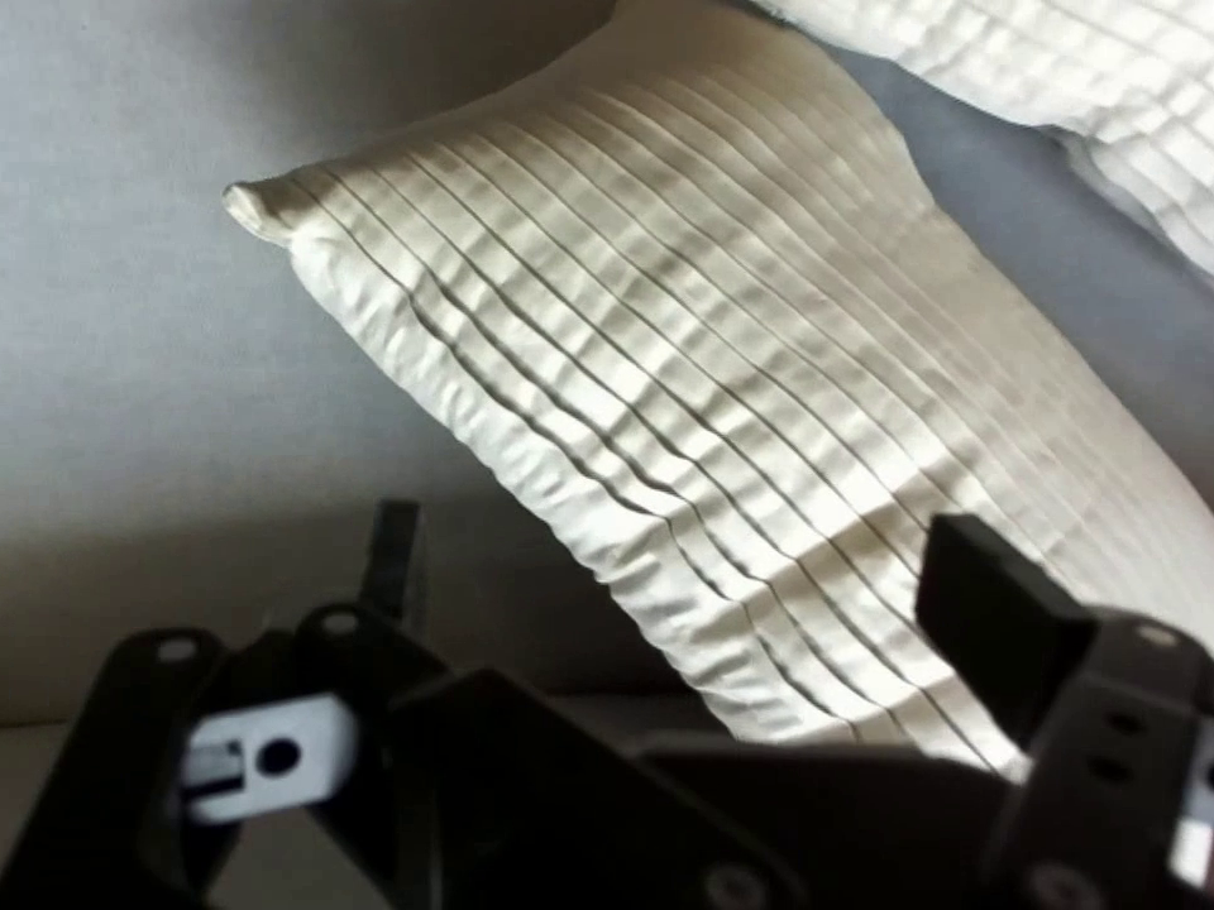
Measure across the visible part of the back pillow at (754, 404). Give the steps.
True size ≈ 20.1 cm
Endpoints: (586, 567), (949, 216)
Size in the image = √((949 - 586)² + (567 - 216)²) = 505 px
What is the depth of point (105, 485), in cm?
48.4
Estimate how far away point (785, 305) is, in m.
0.31
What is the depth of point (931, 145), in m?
0.47
